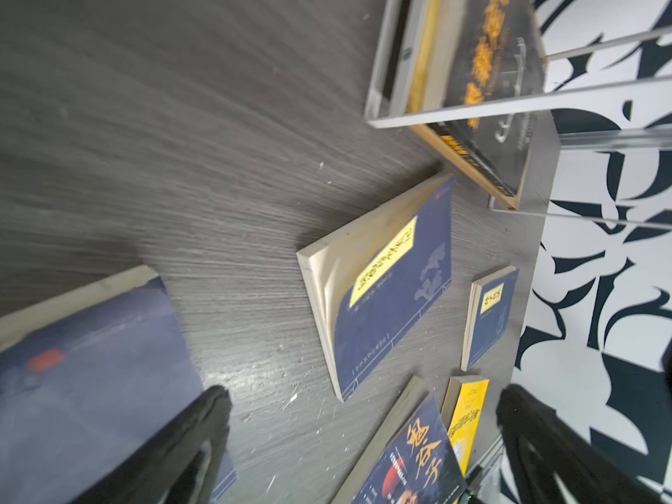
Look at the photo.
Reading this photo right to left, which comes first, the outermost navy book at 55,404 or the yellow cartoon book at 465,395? The yellow cartoon book.
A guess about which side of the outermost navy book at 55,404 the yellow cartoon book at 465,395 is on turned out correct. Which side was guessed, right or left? Right.
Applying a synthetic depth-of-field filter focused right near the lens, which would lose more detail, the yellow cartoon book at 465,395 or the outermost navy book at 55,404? The yellow cartoon book.
